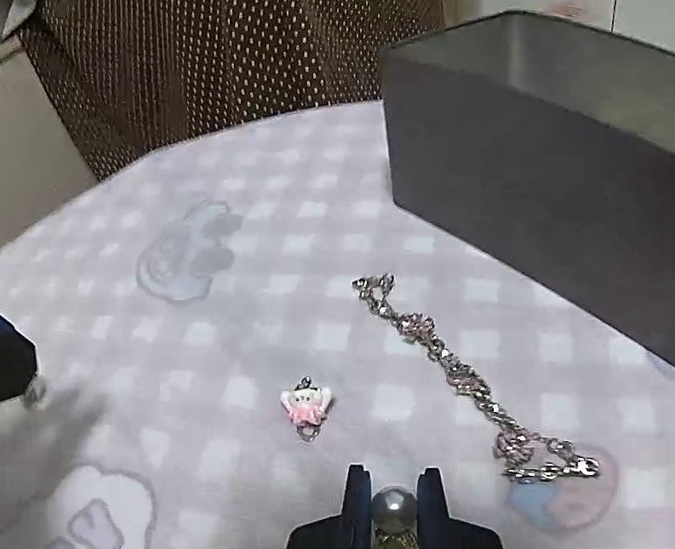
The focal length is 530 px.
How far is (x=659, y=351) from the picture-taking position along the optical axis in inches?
5.63

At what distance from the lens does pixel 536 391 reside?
5.66 inches

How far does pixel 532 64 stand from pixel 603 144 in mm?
124

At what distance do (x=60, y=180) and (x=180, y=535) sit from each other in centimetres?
83.1

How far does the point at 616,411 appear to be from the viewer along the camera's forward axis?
0.437ft

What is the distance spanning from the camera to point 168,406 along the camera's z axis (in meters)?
0.163

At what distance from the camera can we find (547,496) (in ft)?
0.390

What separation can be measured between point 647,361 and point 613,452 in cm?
3.7

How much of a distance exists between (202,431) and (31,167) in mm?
776

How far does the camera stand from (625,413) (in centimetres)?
13.2

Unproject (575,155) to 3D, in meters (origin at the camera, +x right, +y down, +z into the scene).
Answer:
(0.066, -0.036, 0.136)

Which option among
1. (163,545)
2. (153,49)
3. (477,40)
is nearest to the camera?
(163,545)

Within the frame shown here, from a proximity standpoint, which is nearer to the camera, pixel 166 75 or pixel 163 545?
pixel 163 545

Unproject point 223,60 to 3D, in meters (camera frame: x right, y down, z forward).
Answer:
(-0.143, -0.266, 0.604)

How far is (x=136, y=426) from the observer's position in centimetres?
15.8

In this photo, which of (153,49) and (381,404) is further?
(153,49)

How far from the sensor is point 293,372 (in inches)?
6.49

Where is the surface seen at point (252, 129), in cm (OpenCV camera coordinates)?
(-5.1, -8.7, 30.3)

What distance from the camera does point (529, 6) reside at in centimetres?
107.4

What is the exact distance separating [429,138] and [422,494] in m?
0.126

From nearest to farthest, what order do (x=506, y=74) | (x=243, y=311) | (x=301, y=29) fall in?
1. (x=243, y=311)
2. (x=506, y=74)
3. (x=301, y=29)

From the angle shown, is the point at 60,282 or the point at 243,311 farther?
the point at 60,282

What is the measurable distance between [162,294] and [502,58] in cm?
18.5
